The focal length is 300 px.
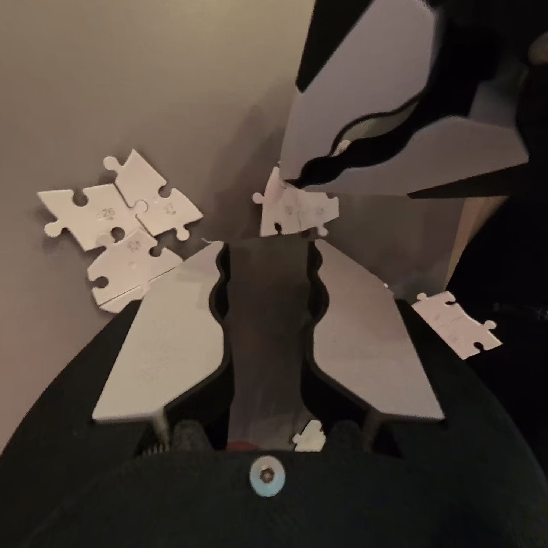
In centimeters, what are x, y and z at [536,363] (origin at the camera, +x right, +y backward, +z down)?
(18.7, -21.8, 6.3)

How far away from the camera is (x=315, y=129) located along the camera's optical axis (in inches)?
4.29

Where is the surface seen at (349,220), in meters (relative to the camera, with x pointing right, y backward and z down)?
(0.049, -0.193, -0.035)

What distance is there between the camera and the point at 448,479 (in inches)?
2.09

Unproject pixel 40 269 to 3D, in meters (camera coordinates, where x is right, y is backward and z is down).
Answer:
(-0.097, -0.123, -0.002)

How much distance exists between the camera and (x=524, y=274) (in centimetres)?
24.2

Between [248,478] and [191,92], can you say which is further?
[191,92]

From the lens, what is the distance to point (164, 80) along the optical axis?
13.3 centimetres

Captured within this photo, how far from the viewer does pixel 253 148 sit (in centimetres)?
15.7

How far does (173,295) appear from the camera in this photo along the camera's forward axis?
0.094 metres

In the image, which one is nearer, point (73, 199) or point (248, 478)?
point (248, 478)

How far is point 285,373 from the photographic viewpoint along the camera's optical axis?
7.41 inches

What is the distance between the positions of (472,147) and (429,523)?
9.4cm

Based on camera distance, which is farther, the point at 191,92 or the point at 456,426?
the point at 191,92

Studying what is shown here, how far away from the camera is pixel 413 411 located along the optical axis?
63mm

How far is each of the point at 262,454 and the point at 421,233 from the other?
21.7 cm

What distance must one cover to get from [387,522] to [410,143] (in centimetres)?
9.9

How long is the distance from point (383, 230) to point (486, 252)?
0.131 m

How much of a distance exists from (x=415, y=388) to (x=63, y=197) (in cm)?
14.0

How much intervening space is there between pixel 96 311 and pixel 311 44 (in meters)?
0.133

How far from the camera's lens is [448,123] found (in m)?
0.086
